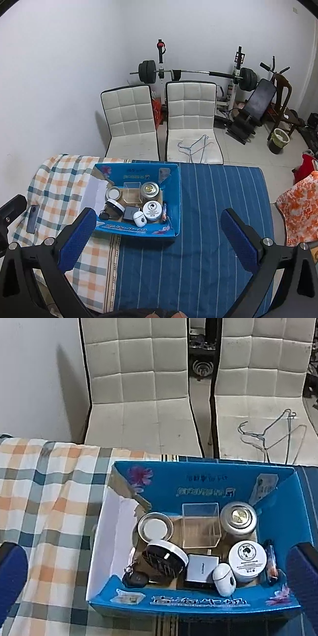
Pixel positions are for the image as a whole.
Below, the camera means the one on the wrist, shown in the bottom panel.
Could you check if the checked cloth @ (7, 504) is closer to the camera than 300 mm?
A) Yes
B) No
B) No
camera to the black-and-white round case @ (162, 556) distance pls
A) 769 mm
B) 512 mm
B) 512 mm
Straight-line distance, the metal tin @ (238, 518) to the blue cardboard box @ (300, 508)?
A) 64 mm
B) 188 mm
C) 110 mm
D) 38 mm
C) 110 mm
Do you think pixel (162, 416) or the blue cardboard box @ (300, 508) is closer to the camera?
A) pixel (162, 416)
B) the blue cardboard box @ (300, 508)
B) the blue cardboard box @ (300, 508)
